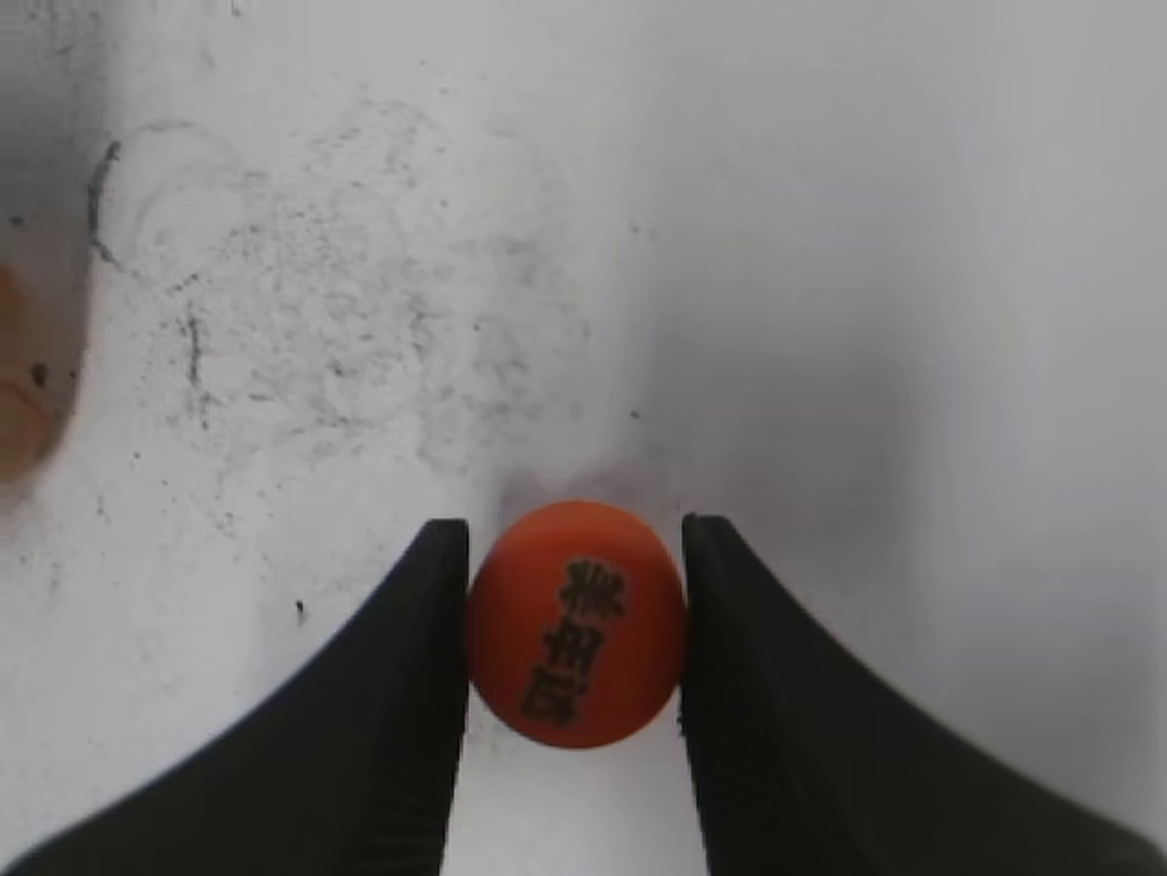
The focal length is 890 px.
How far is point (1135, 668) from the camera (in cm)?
14.0
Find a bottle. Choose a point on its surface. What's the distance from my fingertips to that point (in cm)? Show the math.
Where the fingertips would meet: pixel (579, 591), depth: about 12.1 cm
Bottle: pixel (22, 400), depth: about 15.7 cm
Ahead = object depth - fingertip depth = 15.7 - 12.1 = 3.6 cm
Right of the fingertips: about -9.7 cm
Down from the fingertips: about -2.6 cm
Total distance = sqrt(ahead^2 + right^2 + down^2) = sqrt(3.6^2 + (-9.7)^2 + (-2.6)^2) = 10.7 cm
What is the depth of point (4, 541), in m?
0.157
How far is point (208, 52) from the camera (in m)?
0.161
